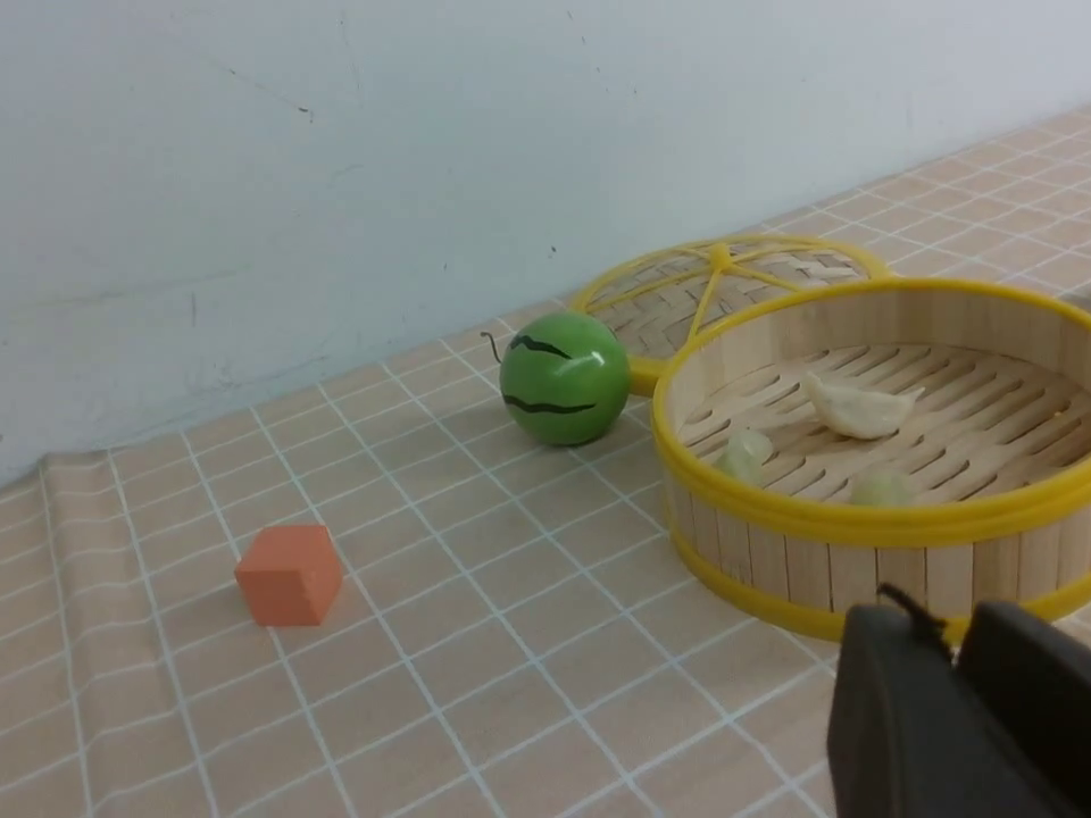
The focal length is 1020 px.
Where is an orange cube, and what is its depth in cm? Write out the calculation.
Location: (286, 572)
Opposite edges: (237, 578), (341, 574)
Apparent size = √((341 − 237)² + (578 − 574)²) = 104 px
True size ≈ 5.0 cm
Depth = focal length × true size / apparent size = 1020 × 5.0 / 104 = 49.0 cm
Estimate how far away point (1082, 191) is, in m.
0.786
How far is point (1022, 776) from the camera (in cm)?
8.9
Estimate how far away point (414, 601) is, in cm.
50.7
